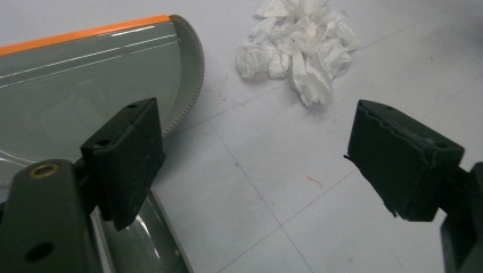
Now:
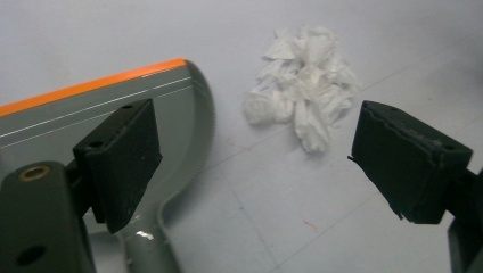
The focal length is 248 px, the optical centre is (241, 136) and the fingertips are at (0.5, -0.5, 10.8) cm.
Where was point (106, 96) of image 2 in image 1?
[78, 51]
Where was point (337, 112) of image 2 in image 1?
[337, 66]
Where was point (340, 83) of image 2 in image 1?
[338, 37]
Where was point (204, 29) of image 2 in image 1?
out of view
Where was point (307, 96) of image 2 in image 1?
[304, 47]
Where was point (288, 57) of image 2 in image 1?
[282, 14]
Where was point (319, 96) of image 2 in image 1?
[317, 46]
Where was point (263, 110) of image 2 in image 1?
[257, 63]
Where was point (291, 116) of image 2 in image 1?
[287, 71]
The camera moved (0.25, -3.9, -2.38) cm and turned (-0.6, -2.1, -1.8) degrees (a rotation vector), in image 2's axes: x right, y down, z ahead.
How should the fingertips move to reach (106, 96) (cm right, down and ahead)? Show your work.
Match in image 1: (78, 51)
Lens distortion: small
With the camera's turn undone = (78, 51) rotated by (0.6, 2.1, 1.8) degrees = (93, 45)
Shift in y = 45 − 96 = -51 px
Pixels from centre = 45 − 136 = -91 px
Depth = (focal length × move down − pixels from centre × move ahead) / shift = (248 × (-3.9) − (-91) × (-2.38)) / (-51) = (-967.2 − 216.58) / (-51) = -1183.78 / (-51) = 23.2 cm
Right of the camera = (x − centre x) × depth / focal length = (106 − 241) × 23.2 / 248 = -12.6 cm
Down from the camera = (y − centre y) × depth / focal length = (96 − 136) × 23.2 / 248 = -3.7 cm
From the fingertips = (right, down, depth) − fingertips = (-12.6, -3.7, 23.2) − (0.5, -0.5, 10.8) = (-13.1, -3.2, 12.4) cm
Between the fingers? no
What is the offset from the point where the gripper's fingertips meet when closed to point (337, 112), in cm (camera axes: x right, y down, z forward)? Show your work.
Match in image 1: (337, 66)
Lens distortion: small
With the camera's turn undone = (337, 66) rotated by (0.6, 2.1, 1.8) degrees = (350, 65)
Shift in y = 65 − 112 = -47 px
Pixels from centre = 65 − 136 = -71 px
Depth = (focal length × move down − pixels from centre × move ahead) / shift = (248 × (-3.9) − (-71) × (-2.38)) / (-47) = (-967.2 − 168.98) / (-47) = -1136.18 / (-47) = 24.2 cm
Right of the camera = (x − centre x) × depth / focal length = (337 − 241) × 24.2 / 248 = 9.4 cm
Down from the camera = (y − centre y) × depth / focal length = (112 − 136) × 24.2 / 248 = -2.3 cm
From the fingertips = (right, down, depth) − fingertips = (9.4, -2.3, 24.2) − (0.5, -0.5, 10.8) = (8.9, -1.8, 13.4) cm
Between the fingers? no
